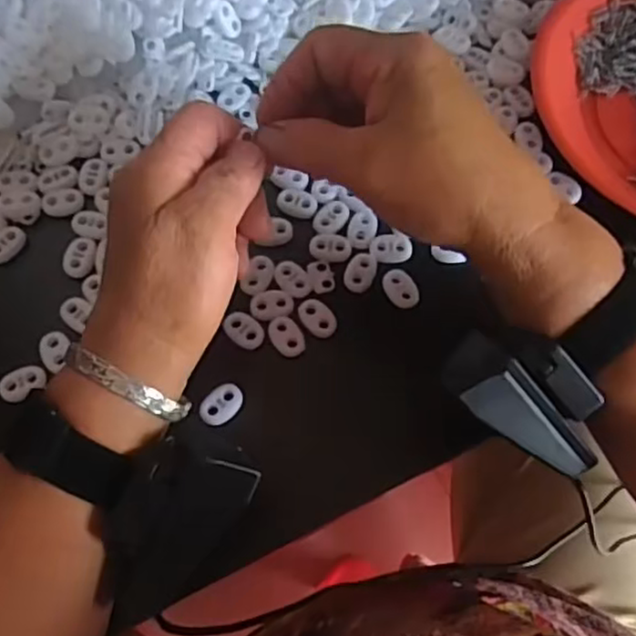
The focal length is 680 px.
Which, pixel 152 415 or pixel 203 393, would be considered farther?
pixel 203 393

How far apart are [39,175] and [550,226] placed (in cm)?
27.5

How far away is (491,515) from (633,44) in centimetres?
34.7

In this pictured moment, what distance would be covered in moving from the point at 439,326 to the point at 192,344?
0.141 metres

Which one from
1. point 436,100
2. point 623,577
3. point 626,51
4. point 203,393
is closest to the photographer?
point 436,100

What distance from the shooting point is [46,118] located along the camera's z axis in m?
0.379

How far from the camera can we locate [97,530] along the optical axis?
259 millimetres

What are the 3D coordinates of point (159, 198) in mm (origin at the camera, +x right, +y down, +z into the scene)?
(-61, -46, 260)

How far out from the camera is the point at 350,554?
3.279 feet

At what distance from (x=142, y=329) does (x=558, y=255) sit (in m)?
0.160

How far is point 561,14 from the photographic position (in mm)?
405

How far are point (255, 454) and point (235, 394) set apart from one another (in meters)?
0.031

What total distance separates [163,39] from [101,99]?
0.049 metres

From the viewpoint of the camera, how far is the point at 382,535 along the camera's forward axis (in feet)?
3.364

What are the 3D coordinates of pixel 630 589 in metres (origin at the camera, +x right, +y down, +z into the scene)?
(0.212, 0.185, 0.461)

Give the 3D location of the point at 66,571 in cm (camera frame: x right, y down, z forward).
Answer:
(-9.3, 9.4, 25.2)

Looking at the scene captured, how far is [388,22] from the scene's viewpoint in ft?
1.361

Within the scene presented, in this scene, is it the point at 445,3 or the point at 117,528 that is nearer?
the point at 117,528

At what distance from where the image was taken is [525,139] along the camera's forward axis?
15.46 inches

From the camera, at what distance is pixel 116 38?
14.84 inches

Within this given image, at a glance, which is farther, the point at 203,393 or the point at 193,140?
the point at 203,393

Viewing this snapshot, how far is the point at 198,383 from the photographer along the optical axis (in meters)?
0.331

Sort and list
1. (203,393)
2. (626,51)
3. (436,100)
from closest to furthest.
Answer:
(436,100) < (203,393) < (626,51)
